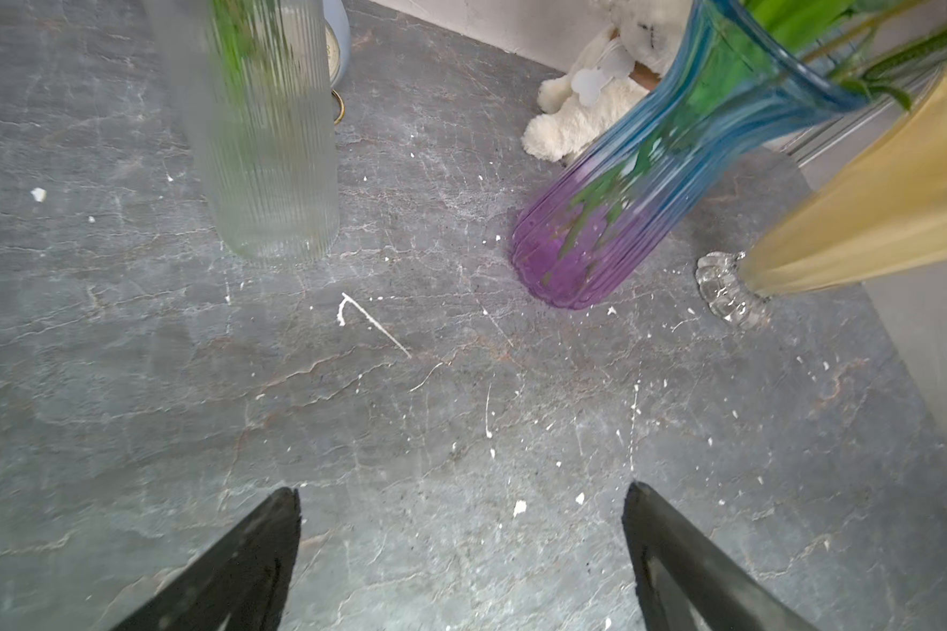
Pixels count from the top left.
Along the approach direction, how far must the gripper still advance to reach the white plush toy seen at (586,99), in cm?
34.7
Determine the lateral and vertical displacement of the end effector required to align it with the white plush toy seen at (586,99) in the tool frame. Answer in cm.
12.4 to the right, 9.9 up
